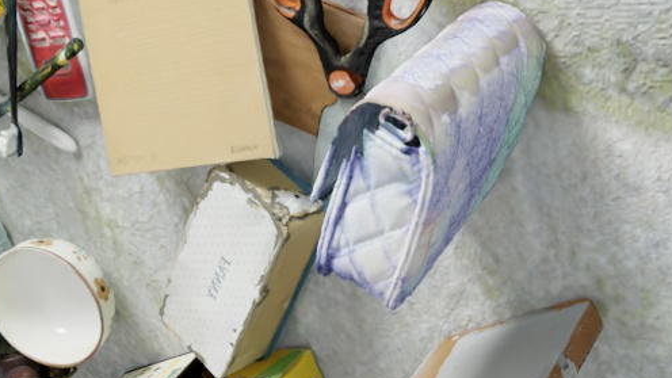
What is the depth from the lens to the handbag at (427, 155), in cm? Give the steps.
Edge pixels: (523, 13), (322, 274)
True size across the line of sight ≈ 19.9 cm
Apparent size = √((523 - 322)² + (274 - 13)²) = 329 px
Focal length ≈ 1240 px
Depth = focal length · true size / apparent size = 1240 · 19.9 / 329 = 75.0 cm
